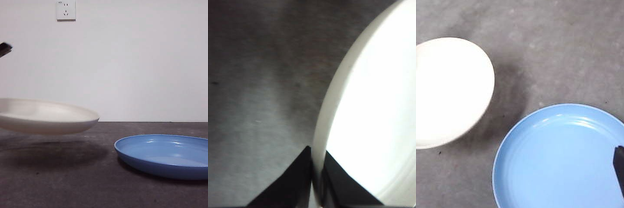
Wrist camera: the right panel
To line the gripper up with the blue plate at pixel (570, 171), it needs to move 0.085 meters right.
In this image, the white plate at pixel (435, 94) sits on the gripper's left.
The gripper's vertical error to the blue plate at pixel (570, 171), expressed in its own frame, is 0.176 meters down.
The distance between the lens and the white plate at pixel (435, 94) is 0.468 meters.
